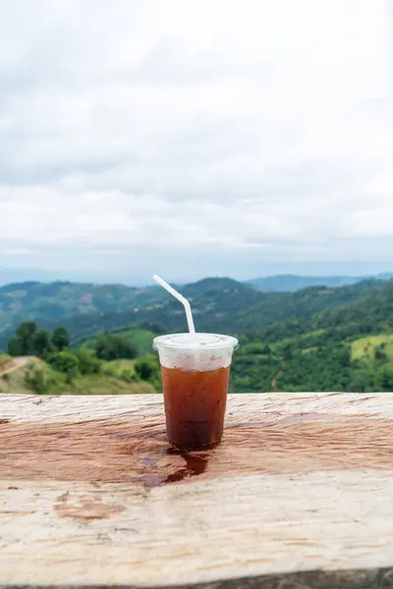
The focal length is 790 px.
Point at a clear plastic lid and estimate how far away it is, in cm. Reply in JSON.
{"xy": [195, 342], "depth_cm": 90.4}
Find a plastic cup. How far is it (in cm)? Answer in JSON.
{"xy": [195, 387], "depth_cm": 91.1}
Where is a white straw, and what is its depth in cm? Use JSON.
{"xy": [181, 300], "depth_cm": 93.0}
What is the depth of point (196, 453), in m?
0.92
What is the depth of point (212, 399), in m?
0.92
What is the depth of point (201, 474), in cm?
85.9
